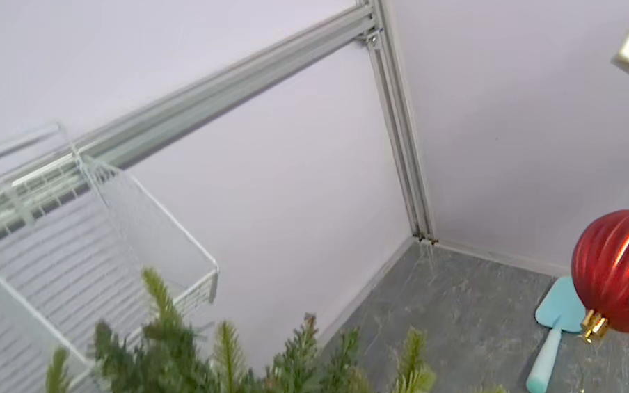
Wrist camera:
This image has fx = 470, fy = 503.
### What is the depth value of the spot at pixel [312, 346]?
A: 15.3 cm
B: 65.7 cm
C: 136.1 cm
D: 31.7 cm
D

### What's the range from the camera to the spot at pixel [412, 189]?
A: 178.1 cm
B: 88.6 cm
B

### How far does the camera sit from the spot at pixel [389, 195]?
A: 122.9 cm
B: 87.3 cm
B

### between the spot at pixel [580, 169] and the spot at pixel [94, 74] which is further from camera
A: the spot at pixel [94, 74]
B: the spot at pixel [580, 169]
B

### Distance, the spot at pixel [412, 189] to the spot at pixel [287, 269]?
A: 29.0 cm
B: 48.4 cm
A

